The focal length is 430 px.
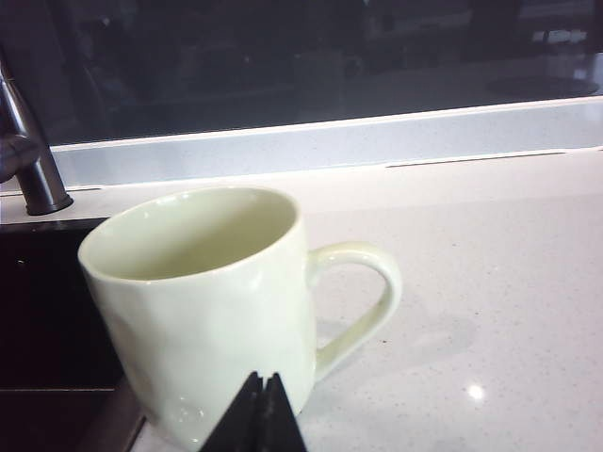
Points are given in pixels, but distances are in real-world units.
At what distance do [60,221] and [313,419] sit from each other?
0.373 metres

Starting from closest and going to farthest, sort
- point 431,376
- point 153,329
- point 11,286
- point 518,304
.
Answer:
point 153,329 < point 431,376 < point 518,304 < point 11,286

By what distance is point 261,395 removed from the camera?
9.6 cm

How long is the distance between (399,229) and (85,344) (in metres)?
0.240

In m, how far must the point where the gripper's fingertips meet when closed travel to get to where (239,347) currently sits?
0.060

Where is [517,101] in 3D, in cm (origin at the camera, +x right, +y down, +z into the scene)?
(23.2, -13.6, 47.5)

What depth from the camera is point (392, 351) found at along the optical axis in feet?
0.740

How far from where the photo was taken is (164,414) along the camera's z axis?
16.9 cm

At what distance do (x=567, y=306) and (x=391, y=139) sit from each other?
28.2 centimetres

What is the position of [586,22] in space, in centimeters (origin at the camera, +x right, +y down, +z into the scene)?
(28.6, -20.7, 43.6)

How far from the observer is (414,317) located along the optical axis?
24.8 centimetres

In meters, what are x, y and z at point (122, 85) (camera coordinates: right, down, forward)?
(-0.214, -0.162, 0.501)

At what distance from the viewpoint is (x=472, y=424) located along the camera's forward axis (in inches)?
7.15

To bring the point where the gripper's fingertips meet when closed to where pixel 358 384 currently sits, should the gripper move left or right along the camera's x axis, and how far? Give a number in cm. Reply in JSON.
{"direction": "right", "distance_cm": 3.4}

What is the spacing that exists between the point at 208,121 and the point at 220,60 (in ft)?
0.233

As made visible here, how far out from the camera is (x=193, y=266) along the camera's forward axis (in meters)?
0.214

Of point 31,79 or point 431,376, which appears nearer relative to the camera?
point 431,376

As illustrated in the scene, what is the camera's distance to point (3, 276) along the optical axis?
0.357 m

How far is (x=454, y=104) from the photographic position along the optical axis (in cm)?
48.2

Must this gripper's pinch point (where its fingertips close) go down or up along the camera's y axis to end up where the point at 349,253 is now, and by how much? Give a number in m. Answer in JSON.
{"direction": "up", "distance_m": 0.026}

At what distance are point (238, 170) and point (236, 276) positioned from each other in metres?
0.384

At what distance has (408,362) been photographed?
8.57 inches

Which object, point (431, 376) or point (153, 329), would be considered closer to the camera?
point (153, 329)

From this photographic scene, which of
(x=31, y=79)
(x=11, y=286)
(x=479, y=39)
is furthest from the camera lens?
(x=31, y=79)

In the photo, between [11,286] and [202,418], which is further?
[11,286]

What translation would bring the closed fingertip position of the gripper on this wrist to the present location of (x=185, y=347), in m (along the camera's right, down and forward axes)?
(-0.033, 0.006, 0.053)

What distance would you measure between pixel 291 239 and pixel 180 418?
83 mm
